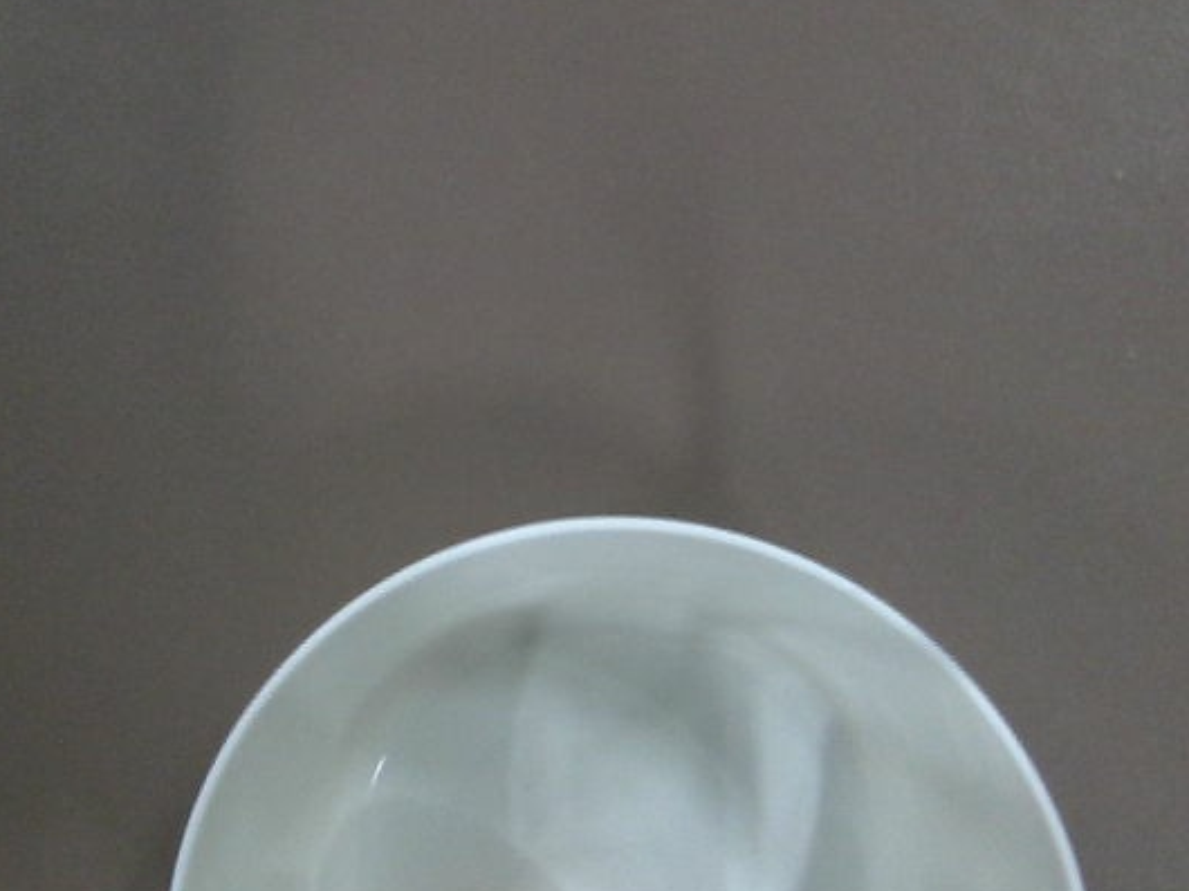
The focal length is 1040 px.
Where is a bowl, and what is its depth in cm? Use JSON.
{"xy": [653, 746], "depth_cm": 17.9}
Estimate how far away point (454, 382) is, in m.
0.18
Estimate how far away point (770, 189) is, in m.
0.18
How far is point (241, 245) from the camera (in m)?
0.19
